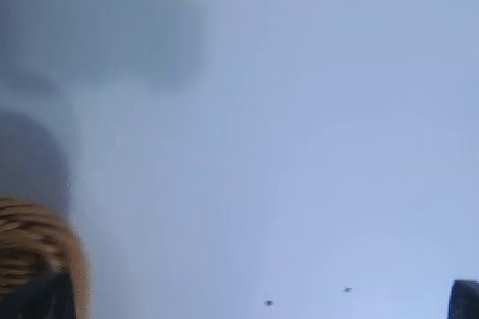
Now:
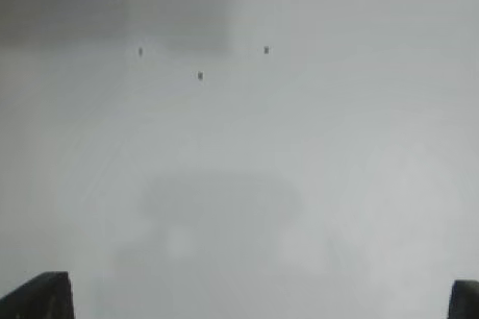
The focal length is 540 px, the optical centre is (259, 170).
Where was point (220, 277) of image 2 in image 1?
out of view
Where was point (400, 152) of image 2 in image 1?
out of view
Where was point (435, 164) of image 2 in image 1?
out of view
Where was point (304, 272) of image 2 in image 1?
out of view
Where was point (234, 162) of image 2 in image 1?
out of view
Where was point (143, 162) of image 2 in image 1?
out of view
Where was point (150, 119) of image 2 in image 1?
out of view
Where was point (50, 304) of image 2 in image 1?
on the gripper
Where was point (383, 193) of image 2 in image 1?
out of view
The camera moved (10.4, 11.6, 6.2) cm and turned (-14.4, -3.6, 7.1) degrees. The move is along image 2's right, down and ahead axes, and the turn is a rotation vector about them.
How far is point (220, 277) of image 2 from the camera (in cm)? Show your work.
In image 1: out of view, so can't triangulate
Depth ≈ 31.0 cm
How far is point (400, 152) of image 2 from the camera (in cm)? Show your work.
In image 1: out of view, so can't triangulate
Depth ≈ 28.9 cm
